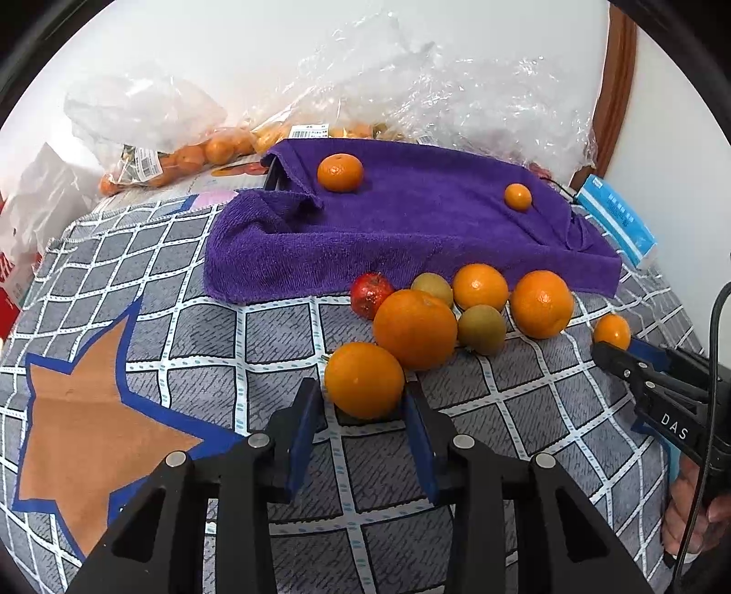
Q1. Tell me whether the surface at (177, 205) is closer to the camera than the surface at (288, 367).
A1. no

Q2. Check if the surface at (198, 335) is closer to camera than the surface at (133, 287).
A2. yes

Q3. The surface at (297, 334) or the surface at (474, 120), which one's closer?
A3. surface at (297, 334)

